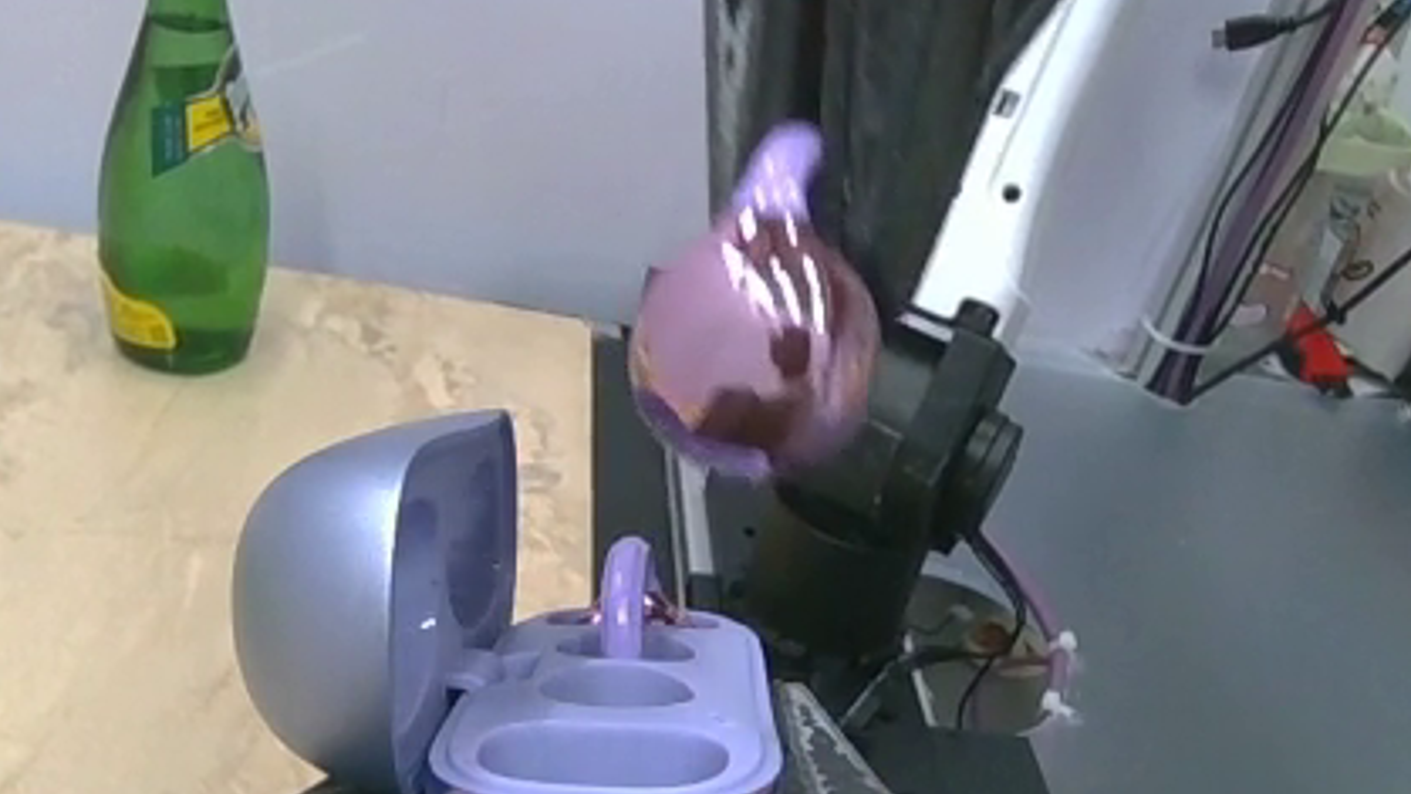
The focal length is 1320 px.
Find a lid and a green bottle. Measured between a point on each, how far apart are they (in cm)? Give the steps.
Lid: at (376, 555), depth ≈ 9.4 cm
Green bottle: at (180, 160), depth ≈ 51.4 cm
Difference in the image plane ≈ 22.7 cm
Depth difference = 51.4 − 9.4 = 42.0 cm
Distance = √(difference in the image plane² + depth difference²) = √(22.7² + 42.0²) = 47.7 cm
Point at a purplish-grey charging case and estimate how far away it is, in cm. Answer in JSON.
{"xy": [592, 758], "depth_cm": 9.9}
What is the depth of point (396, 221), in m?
0.701
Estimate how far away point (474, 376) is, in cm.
62.4
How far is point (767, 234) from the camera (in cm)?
9.5
